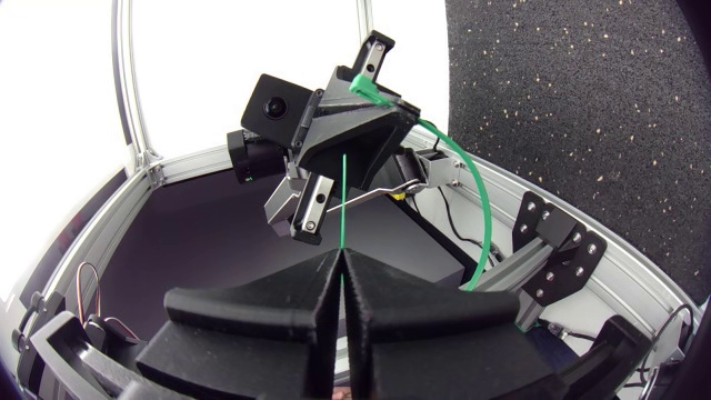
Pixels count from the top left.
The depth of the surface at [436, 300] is four centimetres.
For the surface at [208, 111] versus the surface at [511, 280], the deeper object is the surface at [208, 111].
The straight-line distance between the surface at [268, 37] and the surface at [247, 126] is sixty-two centimetres.
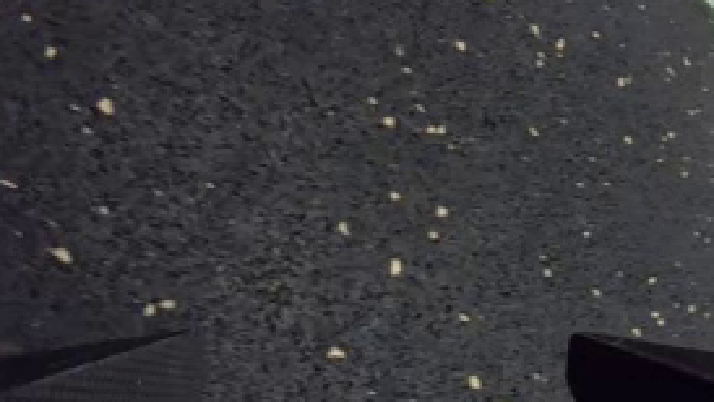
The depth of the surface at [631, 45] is thirty-three centimetres.
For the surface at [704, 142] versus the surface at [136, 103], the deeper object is the surface at [704, 142].
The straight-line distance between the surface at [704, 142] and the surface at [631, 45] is nine centimetres.
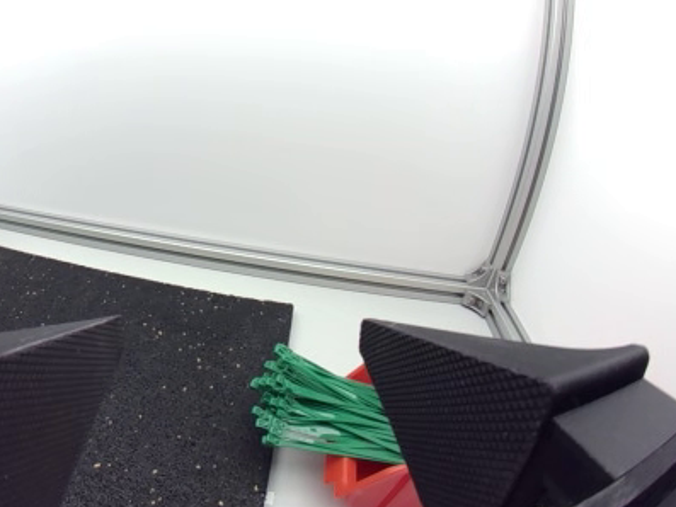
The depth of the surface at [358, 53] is fifty-four centimetres.
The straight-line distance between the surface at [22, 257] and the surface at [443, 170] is seventy-five centimetres.
